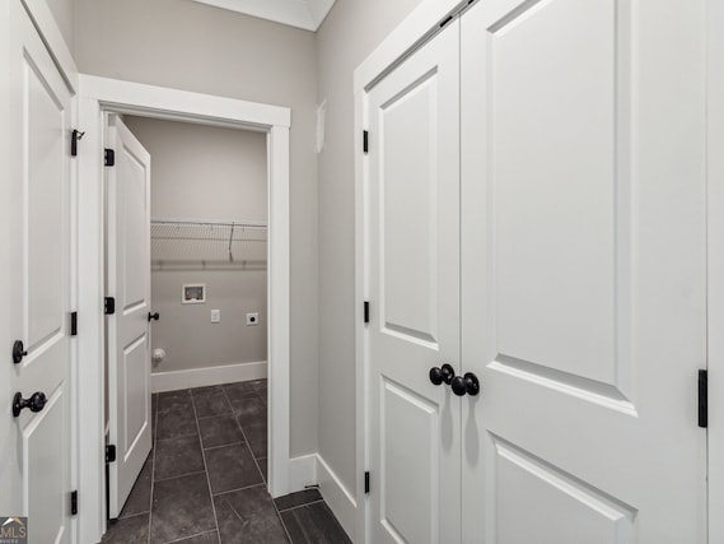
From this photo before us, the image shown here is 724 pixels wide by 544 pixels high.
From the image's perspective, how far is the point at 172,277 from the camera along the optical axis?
3.49 metres

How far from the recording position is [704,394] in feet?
1.93

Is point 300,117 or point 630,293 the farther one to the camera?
point 300,117

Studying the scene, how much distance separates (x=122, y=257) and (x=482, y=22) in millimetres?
1930

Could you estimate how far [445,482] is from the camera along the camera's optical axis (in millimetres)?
1140

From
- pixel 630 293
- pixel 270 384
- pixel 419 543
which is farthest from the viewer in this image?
pixel 270 384

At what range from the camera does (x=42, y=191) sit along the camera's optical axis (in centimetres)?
123

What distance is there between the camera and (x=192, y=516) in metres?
1.81

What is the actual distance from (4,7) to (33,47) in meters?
0.25

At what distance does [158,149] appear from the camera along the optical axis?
3.38 meters

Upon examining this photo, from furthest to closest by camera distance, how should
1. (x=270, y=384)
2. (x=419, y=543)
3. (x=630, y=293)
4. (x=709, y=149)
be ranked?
(x=270, y=384) → (x=419, y=543) → (x=630, y=293) → (x=709, y=149)

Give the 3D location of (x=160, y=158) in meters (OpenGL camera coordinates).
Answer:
(-1.92, 1.08, -3.40)

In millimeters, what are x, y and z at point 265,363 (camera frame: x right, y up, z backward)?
(-1049, -992, -3886)

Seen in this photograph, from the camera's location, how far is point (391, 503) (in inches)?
55.4

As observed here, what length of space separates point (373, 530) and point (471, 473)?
0.73 meters

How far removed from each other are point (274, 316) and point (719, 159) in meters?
1.82

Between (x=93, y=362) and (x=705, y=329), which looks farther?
(x=93, y=362)

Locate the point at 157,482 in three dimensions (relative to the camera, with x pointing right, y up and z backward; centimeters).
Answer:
(-120, -122, -208)

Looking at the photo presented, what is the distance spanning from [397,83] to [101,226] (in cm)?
146

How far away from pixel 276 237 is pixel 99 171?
866 millimetres

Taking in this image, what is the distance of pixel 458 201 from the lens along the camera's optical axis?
107 centimetres

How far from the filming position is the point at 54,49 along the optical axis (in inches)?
50.4

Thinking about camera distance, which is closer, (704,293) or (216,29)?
(704,293)
